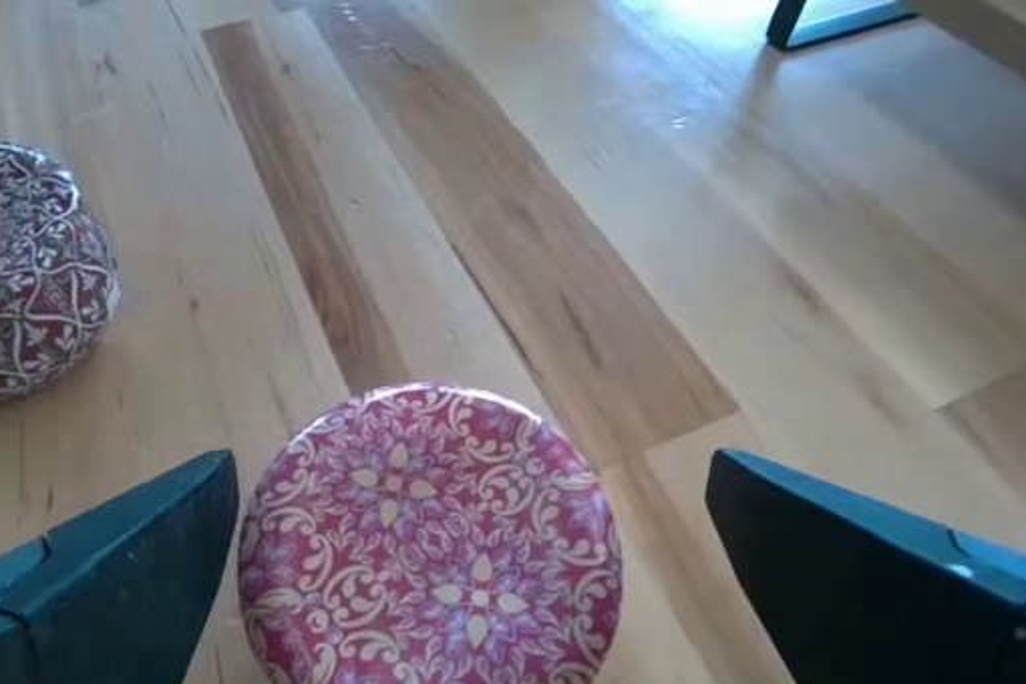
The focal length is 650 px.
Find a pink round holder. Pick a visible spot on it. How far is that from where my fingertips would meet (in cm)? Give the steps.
Where the fingertips would meet: at (489, 475), depth: about 10.9 cm
Pink round holder: at (433, 562), depth: about 10.4 cm
Forward = object depth - fingertip depth = 10.4 - 10.9 = -0.5 cm
Right of the fingertips: about -0.9 cm
Down from the fingertips: about 1.3 cm
Distance = sqrt(forward^2 + right^2 + down^2) = sqrt((-0.5)^2 + (-0.9)^2 + 1.3^2) = 1.7 cm
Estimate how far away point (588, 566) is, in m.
0.103
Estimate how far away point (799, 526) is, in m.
0.085
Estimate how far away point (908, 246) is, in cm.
19.3
